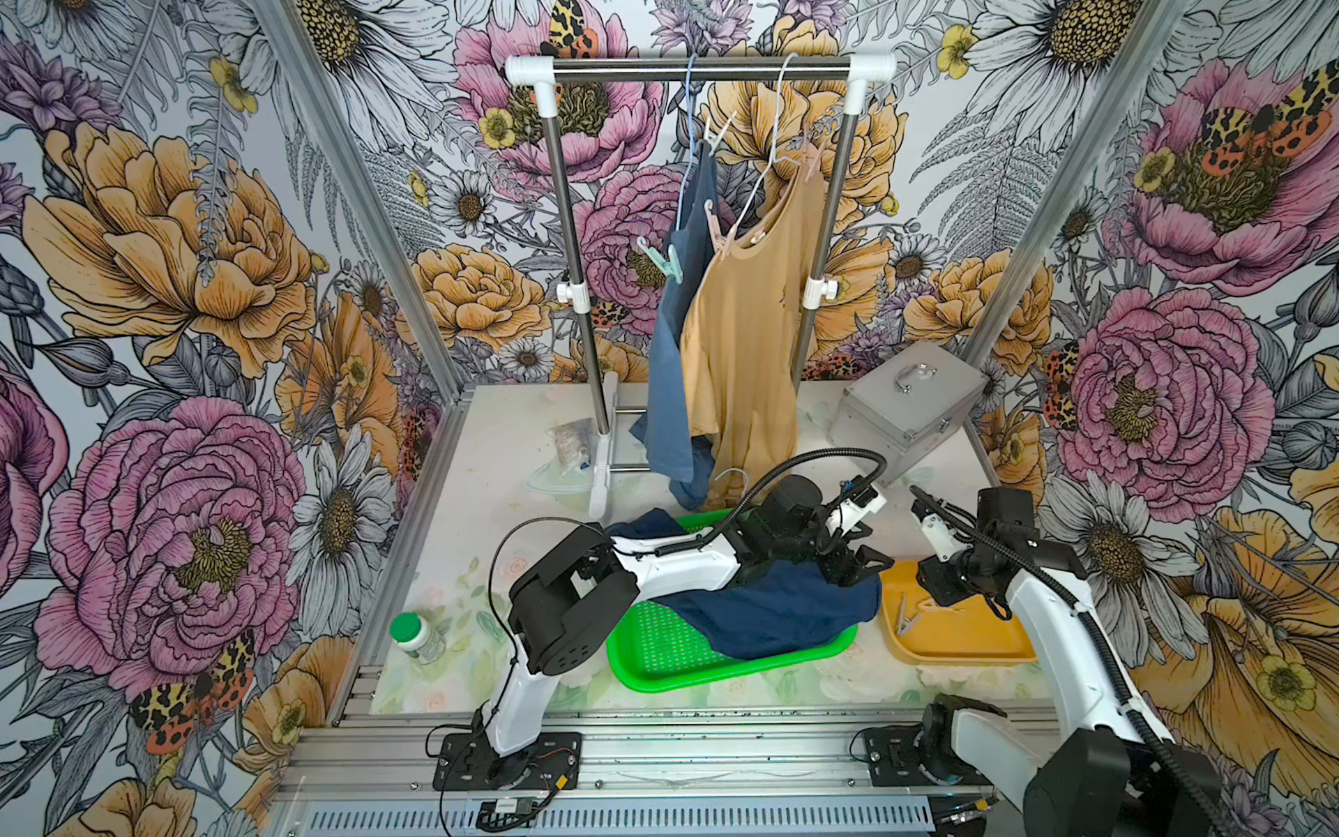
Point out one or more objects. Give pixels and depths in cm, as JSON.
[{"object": "teal plastic clothespin", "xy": [671, 266], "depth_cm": 63.0}]
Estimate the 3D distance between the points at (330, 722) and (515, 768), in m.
0.394
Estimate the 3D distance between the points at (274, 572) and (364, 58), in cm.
75.0
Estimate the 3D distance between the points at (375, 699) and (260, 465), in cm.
39.3
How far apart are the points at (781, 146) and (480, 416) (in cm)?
83.1
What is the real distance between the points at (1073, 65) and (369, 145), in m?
1.100
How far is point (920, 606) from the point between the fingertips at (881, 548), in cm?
18.6
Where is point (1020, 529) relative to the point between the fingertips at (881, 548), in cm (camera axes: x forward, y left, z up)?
-14.8, -11.3, 5.6
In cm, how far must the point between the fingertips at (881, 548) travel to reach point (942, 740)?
25.0
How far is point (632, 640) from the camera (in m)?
0.861
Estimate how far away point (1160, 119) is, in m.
0.748
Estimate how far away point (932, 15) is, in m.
0.747
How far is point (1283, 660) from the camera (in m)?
0.600
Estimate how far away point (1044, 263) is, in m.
0.984
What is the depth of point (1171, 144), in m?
0.730
